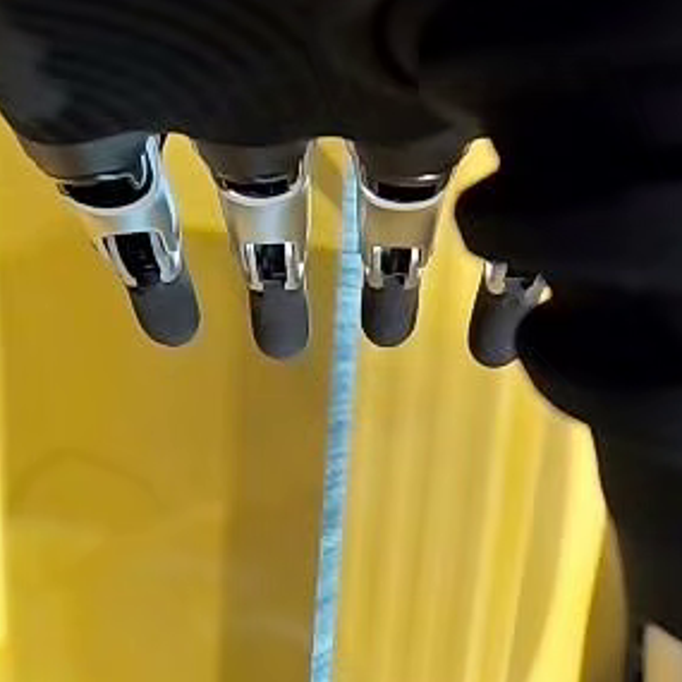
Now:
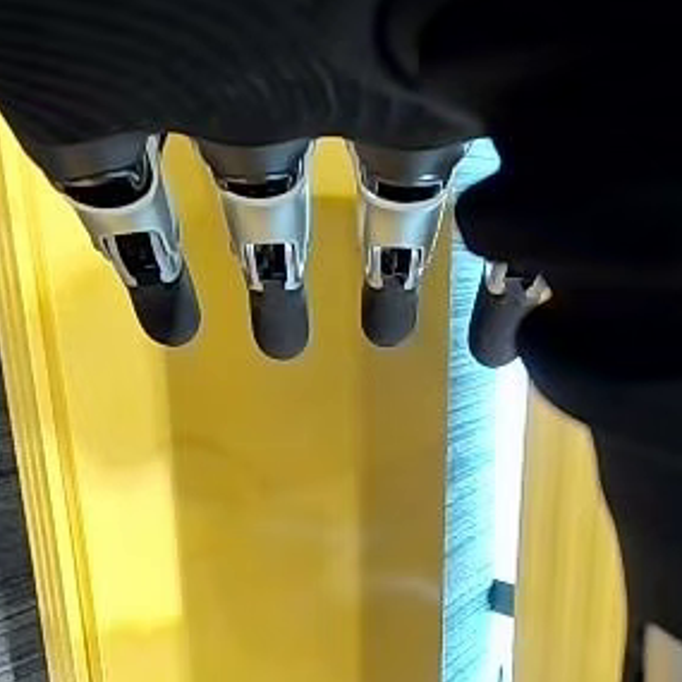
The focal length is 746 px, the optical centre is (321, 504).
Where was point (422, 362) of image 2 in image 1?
[299, 407]
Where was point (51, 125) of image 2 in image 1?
on the gripper
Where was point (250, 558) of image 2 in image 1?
[92, 607]
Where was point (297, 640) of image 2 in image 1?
out of view
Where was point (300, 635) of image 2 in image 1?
out of view
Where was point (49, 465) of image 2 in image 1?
out of view
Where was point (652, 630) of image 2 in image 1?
on the gripper
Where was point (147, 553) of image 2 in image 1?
out of view
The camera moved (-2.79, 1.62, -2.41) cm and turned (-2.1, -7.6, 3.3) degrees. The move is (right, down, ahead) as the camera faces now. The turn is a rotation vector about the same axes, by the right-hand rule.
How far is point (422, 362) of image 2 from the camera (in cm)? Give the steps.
In image 1: (299, 407)
Lens distortion: small
Without the rotation = (299, 407) rotated by (2.1, 7.6, -3.3) degrees = (392, 377)
Parallax in x = 392 - 422 = -30 px
Pixels from centre = 392 - 321 = 71 px
Depth = (focal length * move right - pixels from centre * move ahead) / parallax = (746 * (-2.79) - 71 * (-2.41)) / (-30) = (-2081.34 - (-171.11)) / (-30) = -1910.23 / (-30) = 63.7 cm
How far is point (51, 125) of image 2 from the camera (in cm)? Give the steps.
In image 1: it moves with the camera, so can't triangulate
Depth ~ 8.9 cm
